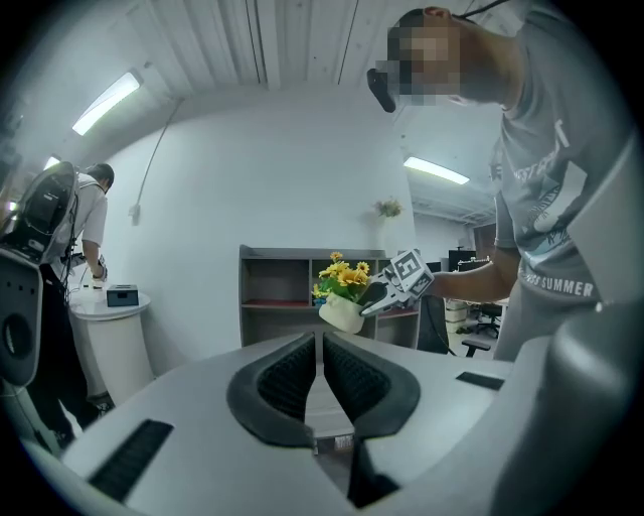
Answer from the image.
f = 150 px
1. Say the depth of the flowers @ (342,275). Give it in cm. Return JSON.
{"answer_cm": 38.2}
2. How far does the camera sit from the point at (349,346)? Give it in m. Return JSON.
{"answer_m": 0.086}
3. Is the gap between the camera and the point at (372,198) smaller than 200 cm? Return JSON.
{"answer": true}
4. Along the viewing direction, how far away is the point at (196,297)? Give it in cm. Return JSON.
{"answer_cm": 66.8}
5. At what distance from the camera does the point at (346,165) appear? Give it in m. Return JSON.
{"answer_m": 0.798}
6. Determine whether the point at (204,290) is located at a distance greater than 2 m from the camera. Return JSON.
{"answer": false}
